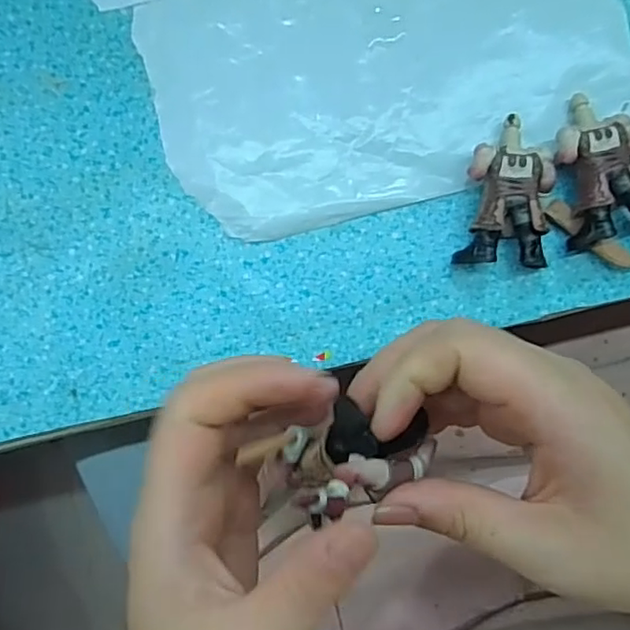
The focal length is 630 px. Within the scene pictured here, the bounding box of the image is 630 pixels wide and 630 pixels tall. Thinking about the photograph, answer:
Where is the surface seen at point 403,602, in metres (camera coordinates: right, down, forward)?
(0.046, 0.146, 0.313)

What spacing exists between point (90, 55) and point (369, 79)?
116 mm

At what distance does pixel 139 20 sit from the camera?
0.261m

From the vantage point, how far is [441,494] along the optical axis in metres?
0.193

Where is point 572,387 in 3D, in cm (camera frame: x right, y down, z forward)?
(7.4, 2.1, 17.6)

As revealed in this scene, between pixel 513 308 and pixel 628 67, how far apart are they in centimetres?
11.0

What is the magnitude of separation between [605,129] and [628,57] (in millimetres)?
38

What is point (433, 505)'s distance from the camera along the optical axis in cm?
19.2

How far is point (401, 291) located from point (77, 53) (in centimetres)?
16.6

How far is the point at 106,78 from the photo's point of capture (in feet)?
0.867

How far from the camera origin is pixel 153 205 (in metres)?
0.264

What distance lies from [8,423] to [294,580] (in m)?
0.159

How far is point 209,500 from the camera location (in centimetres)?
19.5

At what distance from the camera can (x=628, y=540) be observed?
6.63 inches

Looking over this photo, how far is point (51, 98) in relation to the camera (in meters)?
0.265

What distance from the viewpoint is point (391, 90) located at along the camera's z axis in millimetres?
261

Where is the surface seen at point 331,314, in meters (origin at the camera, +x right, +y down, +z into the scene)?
(0.008, 0.000, 0.267)
